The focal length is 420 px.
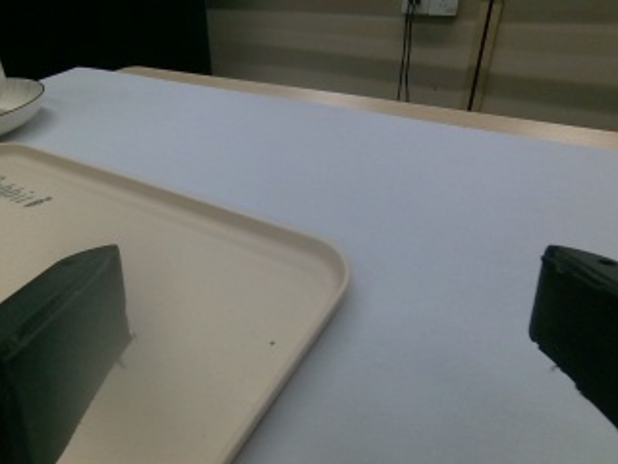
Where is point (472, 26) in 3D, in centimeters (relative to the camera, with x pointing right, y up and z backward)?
(48.2, 61.0, -125.9)

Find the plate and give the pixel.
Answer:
(0, 109)

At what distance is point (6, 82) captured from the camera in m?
0.474

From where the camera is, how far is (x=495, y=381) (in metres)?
0.184

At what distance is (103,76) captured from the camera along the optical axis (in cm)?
59.6

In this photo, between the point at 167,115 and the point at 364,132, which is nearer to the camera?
the point at 364,132

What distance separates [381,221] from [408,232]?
0.067 ft

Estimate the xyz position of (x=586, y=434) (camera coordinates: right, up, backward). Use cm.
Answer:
(10.6, -7.7, -16.5)

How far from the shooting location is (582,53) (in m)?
1.178

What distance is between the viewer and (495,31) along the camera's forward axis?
1250mm

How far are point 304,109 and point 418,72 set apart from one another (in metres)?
1.068

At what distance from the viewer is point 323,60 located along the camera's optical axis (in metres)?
1.504

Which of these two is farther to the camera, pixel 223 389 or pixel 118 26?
pixel 118 26

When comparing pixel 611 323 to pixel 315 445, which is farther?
pixel 315 445

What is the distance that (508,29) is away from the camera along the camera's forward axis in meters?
1.235

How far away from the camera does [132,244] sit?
0.265 meters

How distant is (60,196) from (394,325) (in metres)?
0.269

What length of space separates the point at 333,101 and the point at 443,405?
1.409 ft
